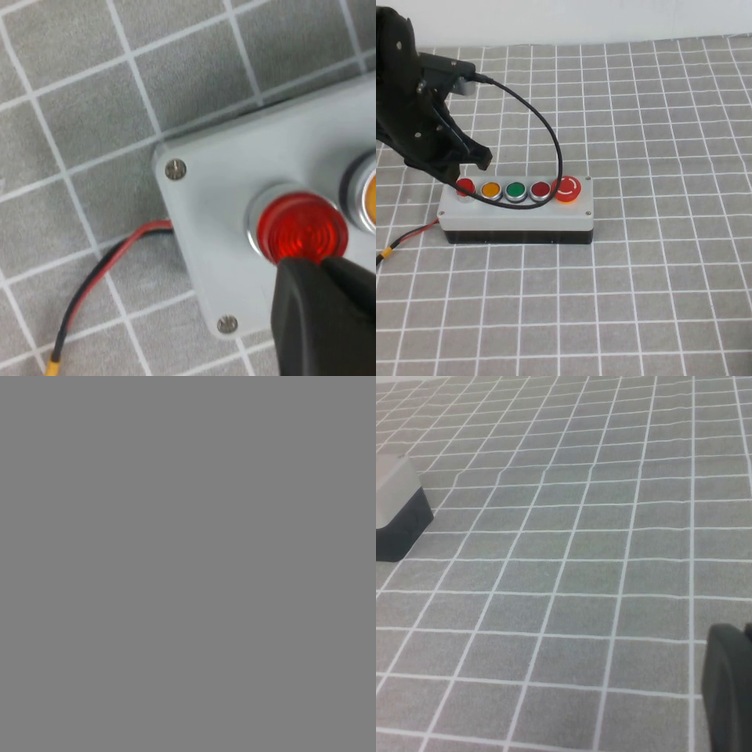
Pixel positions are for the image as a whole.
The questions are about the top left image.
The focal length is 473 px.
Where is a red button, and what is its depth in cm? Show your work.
Pixel: (302, 230)
Edge pixels: (247, 225), (345, 221)
Apparent size = √((345 - 247)² + (225 - 221)²) = 98 px
Physical size ≈ 2.9 cm
Depth = focal length · physical size / apparent size = 473 · 2.9 / 98 = 14.0 cm
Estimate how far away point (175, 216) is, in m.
0.15
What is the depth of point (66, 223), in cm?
22.2
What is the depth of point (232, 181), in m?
0.15
